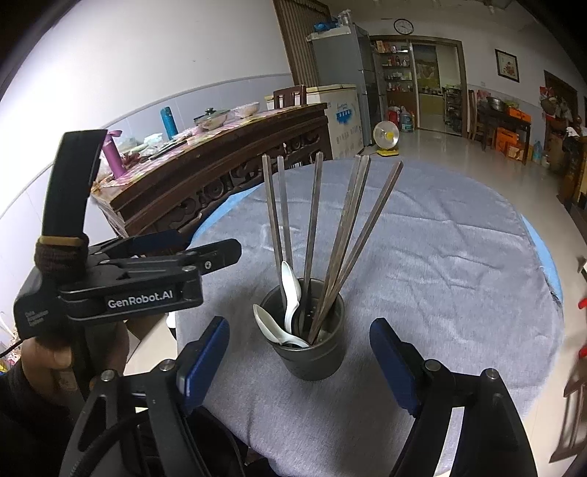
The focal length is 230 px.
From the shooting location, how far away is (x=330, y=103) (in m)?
1.57

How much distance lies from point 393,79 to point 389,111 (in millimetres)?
819

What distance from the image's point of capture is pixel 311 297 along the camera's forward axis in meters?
0.23

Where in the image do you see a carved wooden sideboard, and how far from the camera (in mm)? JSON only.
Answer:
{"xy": [220, 165], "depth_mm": 554}

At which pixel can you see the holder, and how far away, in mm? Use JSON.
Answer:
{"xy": [312, 352], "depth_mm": 176}

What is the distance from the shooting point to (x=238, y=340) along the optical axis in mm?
288

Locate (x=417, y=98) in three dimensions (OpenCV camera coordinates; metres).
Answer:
(2.209, -2.939, 2.935)

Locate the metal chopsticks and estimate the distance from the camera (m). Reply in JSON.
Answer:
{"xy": [341, 243], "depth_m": 0.188}

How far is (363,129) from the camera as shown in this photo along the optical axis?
2.46 metres

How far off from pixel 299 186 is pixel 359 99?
250.9 centimetres

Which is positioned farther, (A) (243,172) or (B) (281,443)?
(A) (243,172)

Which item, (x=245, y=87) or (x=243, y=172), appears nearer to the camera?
(x=243, y=172)

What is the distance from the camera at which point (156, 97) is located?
0.94m

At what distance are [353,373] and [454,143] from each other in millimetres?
3914

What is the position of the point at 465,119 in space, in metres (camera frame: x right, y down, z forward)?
(3.043, -2.516, 2.626)

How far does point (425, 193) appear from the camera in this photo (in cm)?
47.7

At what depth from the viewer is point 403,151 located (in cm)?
242.0

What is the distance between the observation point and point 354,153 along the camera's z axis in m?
2.31

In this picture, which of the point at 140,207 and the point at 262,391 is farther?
the point at 140,207

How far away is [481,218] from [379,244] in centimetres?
27.5
